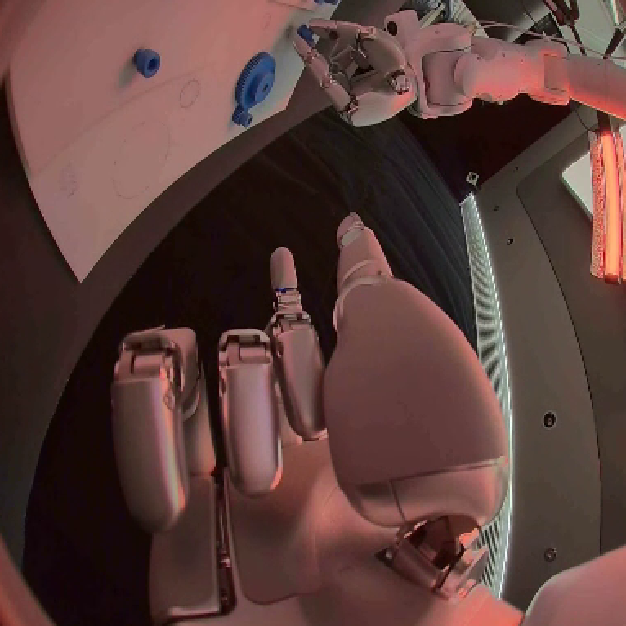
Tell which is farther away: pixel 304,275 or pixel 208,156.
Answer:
Pixel 304,275
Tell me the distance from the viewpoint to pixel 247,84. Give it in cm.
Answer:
19.4 centimetres
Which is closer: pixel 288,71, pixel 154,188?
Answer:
Pixel 154,188
